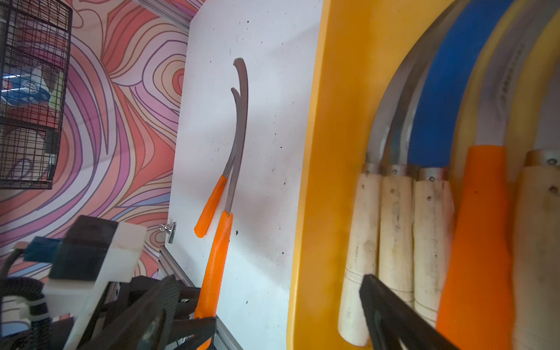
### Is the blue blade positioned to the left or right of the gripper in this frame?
Right.

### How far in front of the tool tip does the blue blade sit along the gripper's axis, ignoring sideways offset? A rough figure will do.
About 104 mm.

